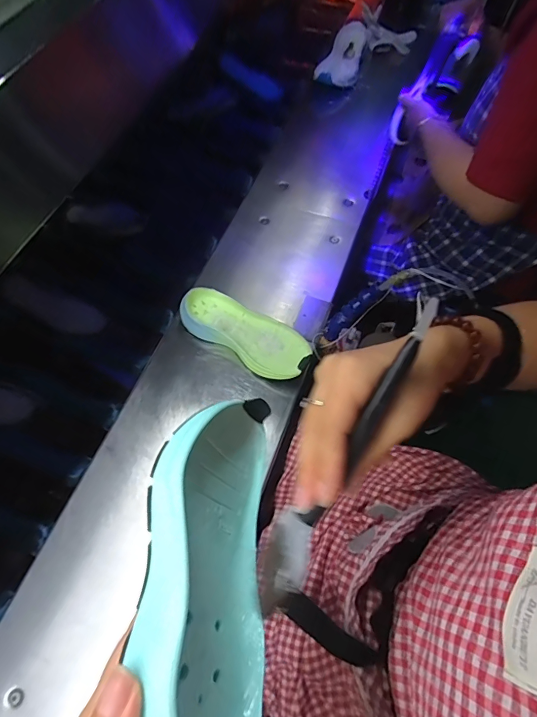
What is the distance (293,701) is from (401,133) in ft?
3.150

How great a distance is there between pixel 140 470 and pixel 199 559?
0.367 m

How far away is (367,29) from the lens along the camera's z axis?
1071 millimetres

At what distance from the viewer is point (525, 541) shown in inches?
9.04

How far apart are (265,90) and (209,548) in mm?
1156

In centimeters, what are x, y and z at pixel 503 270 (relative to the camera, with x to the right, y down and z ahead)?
(45.3, -16.9, 77.2)

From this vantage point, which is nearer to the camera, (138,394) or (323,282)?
(138,394)

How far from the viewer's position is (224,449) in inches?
10.83

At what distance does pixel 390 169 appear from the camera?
1.043 meters

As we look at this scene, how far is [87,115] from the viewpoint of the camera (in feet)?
3.001

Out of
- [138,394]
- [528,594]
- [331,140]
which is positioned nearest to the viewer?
[528,594]

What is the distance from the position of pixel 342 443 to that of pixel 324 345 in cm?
44.7

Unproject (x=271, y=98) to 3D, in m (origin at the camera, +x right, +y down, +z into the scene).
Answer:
(0.007, -0.680, 1.049)

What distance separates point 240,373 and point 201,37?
0.861 metres

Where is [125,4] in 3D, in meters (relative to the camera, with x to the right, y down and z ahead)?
(-0.272, -0.674, 0.764)

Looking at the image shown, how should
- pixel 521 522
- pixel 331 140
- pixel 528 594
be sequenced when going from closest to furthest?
1. pixel 528 594
2. pixel 521 522
3. pixel 331 140

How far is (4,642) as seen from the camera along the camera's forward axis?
46.1 centimetres

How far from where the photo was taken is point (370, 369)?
0.740 ft

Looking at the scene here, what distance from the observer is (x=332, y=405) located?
0.723ft

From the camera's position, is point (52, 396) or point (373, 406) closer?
point (373, 406)

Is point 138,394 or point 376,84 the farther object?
point 376,84

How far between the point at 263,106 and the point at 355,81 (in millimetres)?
240

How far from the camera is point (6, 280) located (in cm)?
69.0
